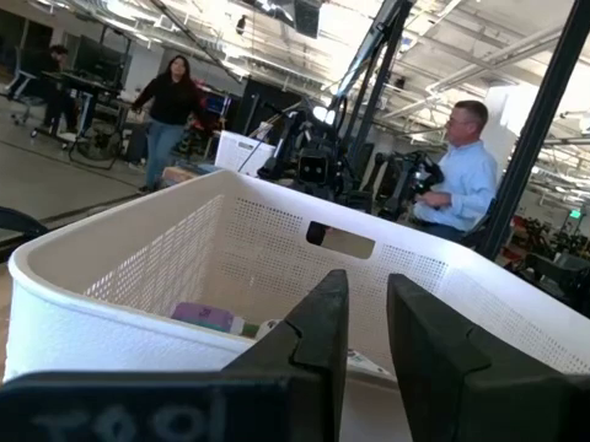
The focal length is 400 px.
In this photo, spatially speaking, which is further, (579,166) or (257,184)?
(579,166)

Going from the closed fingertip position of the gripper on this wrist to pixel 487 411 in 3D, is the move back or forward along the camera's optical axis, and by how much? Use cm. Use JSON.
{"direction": "back", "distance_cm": 5.8}

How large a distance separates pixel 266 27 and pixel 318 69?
815 millimetres

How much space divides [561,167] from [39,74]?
6253mm

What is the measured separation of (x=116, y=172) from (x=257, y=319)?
4420 millimetres

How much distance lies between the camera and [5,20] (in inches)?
183.92

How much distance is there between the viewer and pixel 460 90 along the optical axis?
494.2cm

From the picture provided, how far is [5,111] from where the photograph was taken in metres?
4.83

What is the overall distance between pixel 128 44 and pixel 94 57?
41.0cm

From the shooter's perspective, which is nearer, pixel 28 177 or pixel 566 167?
pixel 28 177

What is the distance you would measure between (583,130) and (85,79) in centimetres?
572.7

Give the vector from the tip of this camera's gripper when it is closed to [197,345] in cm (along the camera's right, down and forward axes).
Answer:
(-5.0, 1.6, 1.1)

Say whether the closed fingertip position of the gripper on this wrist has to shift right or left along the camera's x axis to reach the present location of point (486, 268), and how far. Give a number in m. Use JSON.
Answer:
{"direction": "right", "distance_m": 0.172}

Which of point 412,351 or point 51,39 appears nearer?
point 412,351

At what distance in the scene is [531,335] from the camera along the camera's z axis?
29.6cm

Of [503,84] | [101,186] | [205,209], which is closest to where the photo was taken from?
[205,209]

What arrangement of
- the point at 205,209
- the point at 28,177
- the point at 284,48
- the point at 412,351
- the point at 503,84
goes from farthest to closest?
the point at 284,48, the point at 503,84, the point at 28,177, the point at 205,209, the point at 412,351

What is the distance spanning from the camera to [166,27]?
5073 millimetres

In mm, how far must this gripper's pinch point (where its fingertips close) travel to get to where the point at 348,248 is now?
359

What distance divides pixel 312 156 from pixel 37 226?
16.29 inches

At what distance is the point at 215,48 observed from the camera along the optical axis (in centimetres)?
513.4

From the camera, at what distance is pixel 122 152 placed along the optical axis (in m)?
4.87

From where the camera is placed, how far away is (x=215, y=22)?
5.04 meters

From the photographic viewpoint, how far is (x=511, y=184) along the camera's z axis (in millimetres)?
725

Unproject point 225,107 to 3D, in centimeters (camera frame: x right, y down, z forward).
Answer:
(-82.7, -137.7, 494.0)

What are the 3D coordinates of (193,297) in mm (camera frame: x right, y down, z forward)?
(-103, 79, 421)

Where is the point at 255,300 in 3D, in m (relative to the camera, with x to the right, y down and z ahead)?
(-0.045, 0.092, 0.466)
